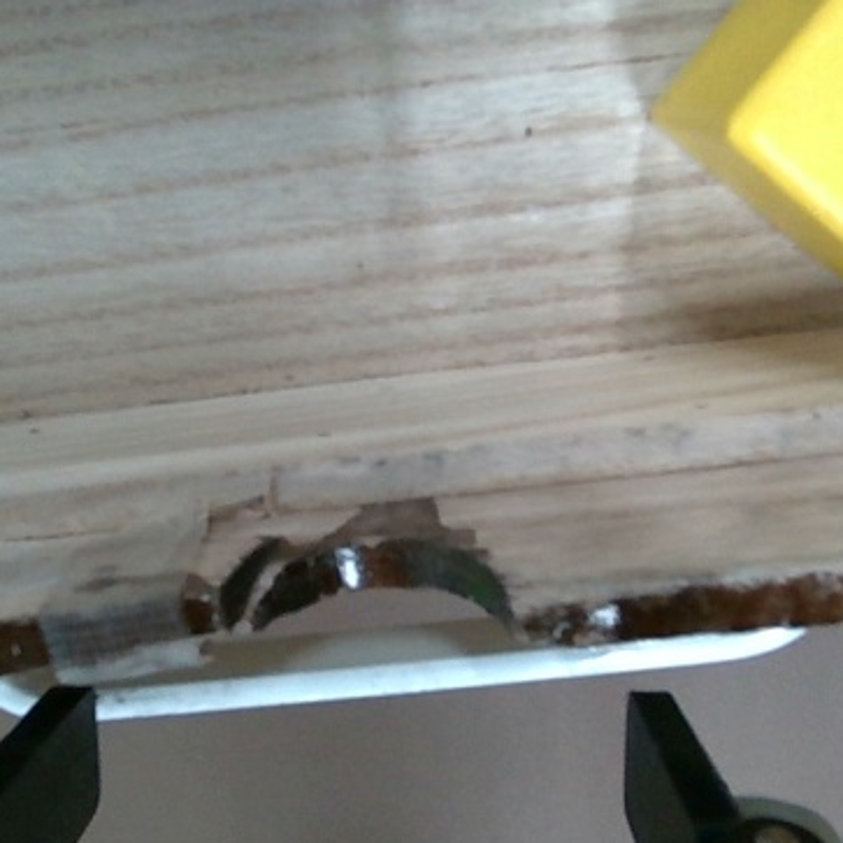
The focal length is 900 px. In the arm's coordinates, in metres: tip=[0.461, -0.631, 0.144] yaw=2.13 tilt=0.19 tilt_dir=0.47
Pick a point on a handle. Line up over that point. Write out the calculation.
Handle: at (388, 672)
Going straight down, the gripper lands at: (365, 708)
Offset right in the picture: about 0.005 m
Offset up in the picture: about 0.008 m
Picture right, in the arm's axes = (cos(yaw), sin(yaw)) = (cos(2.13), sin(2.13)) = (-0.531, 0.848)
Picture up, in the arm's axes = (-sin(yaw), cos(yaw)) = (-0.848, -0.531)
Move = offset right * picture right + offset up * picture up = 0.005 * (-0.531, 0.848) + 0.008 * (-0.848, -0.531) = (-0.009, 0.000) m
Target = tip + move = (0.461, -0.631) + (-0.009, 0.000) = (0.452, -0.631) m
Distance to move = sqrt((-0.009)^2 + 0.000^2) = 0.009 m
Lined up to begin with (within 0.02 m)? 0.009 < 0.02, so yes
